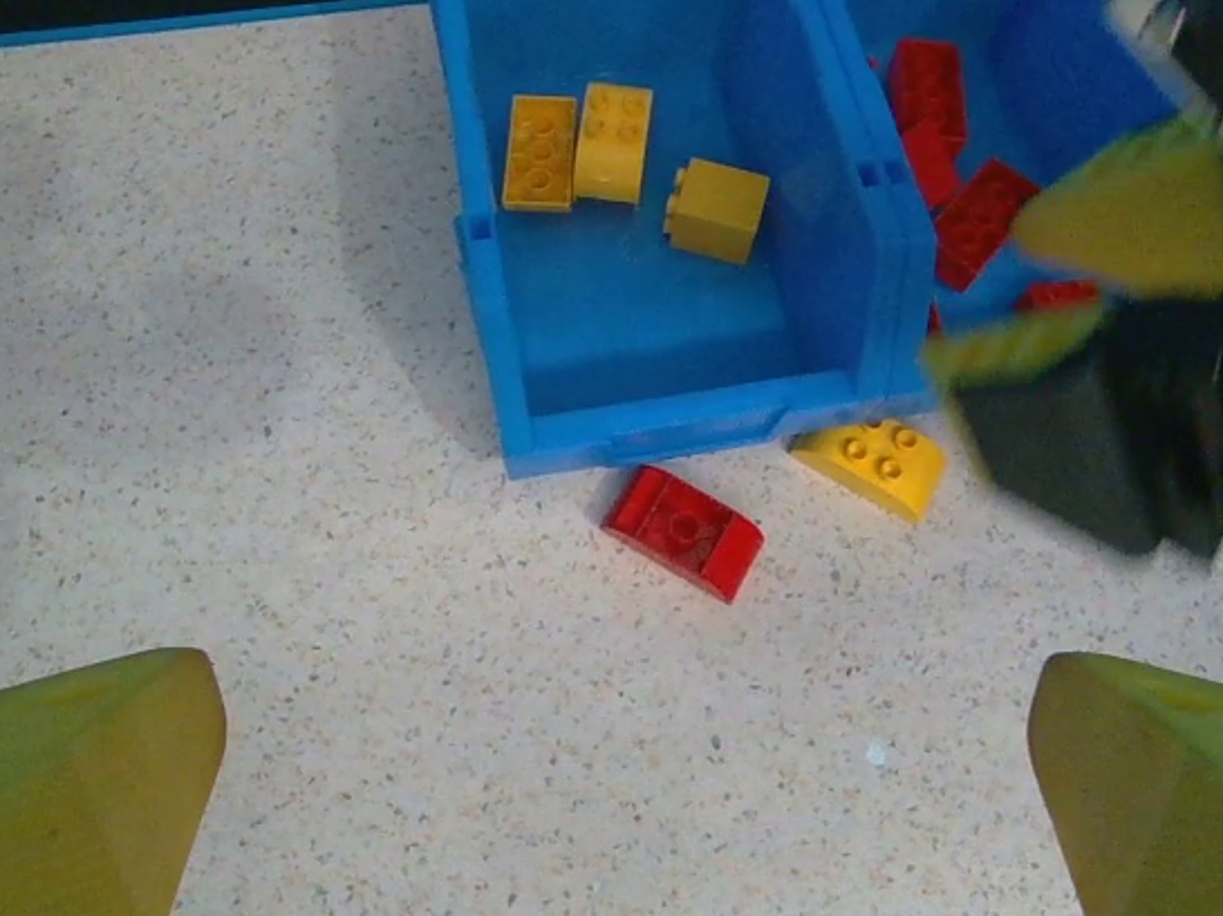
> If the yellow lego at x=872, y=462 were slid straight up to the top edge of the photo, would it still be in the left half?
No
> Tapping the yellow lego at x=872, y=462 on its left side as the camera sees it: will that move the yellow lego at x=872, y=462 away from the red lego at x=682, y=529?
Yes
